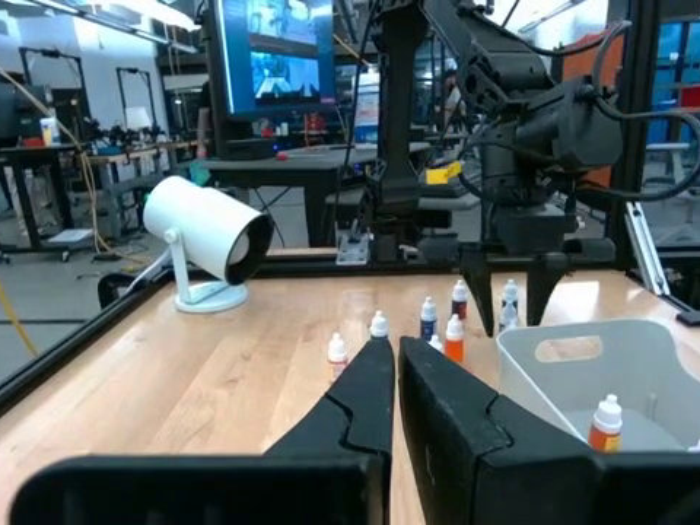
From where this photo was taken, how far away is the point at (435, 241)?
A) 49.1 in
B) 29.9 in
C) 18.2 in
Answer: C
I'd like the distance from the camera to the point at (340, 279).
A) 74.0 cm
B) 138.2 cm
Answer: A
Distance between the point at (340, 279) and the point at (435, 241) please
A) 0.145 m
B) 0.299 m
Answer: B
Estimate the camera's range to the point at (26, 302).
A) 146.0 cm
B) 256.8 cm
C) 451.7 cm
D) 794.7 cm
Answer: B
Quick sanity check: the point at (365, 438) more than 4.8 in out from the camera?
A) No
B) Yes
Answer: A
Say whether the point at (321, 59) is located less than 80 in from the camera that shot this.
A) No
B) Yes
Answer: B
